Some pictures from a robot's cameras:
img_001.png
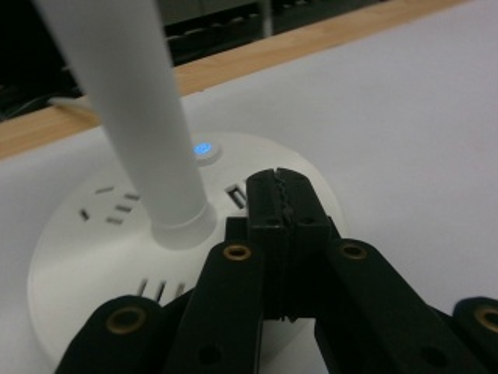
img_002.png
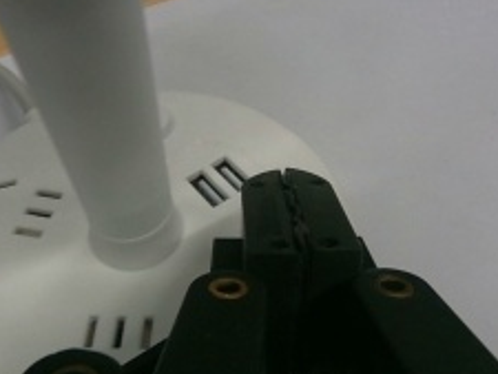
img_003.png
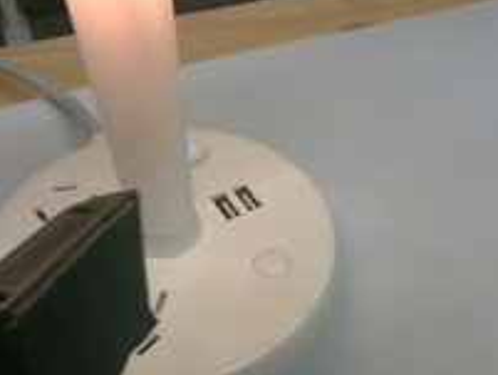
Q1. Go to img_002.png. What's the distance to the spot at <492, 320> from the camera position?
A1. around 144 mm

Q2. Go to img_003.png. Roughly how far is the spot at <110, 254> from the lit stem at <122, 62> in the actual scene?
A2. around 61 mm

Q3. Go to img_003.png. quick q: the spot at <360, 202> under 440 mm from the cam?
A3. yep

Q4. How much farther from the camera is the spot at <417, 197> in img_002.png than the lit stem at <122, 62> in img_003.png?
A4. 42 mm

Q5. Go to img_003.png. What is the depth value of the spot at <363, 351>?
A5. around 184 mm

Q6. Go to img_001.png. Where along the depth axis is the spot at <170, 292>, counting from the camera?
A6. around 105 mm

